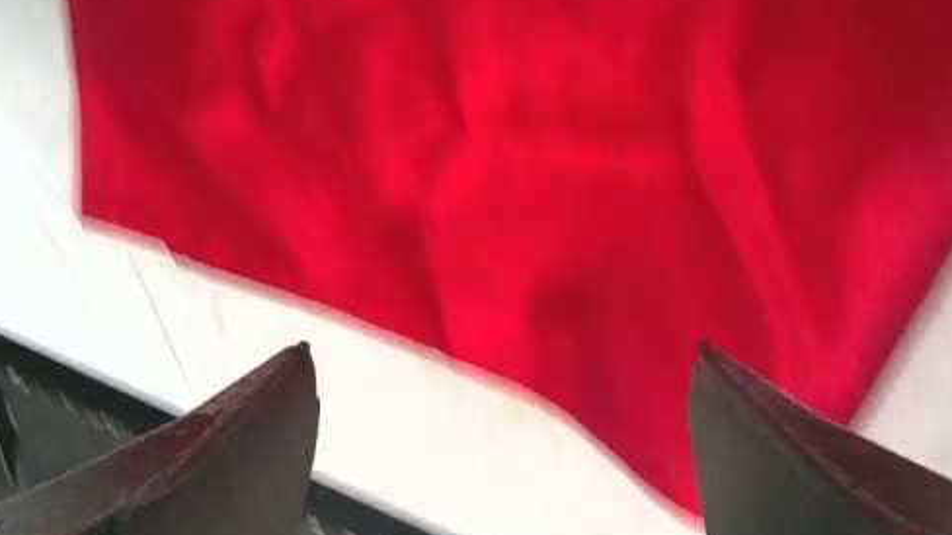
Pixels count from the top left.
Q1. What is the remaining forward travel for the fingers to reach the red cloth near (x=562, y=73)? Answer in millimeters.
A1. 77 millimeters.

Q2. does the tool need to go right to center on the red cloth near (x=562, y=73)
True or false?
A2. true

